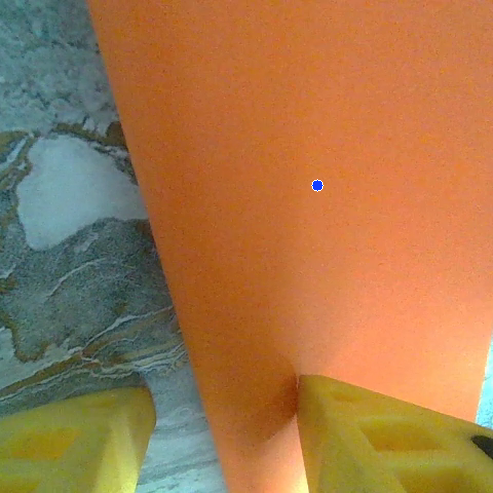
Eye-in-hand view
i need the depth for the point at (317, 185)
Measured from the camera, the point at (317, 185) is 7.8 centimetres away.
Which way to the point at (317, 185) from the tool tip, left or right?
Measured against the claw, the point at (317, 185) lies right.
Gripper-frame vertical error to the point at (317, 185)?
In the gripper's frame, the point at (317, 185)'s up/down displacement from the approach line is 4.9 centimetres up.
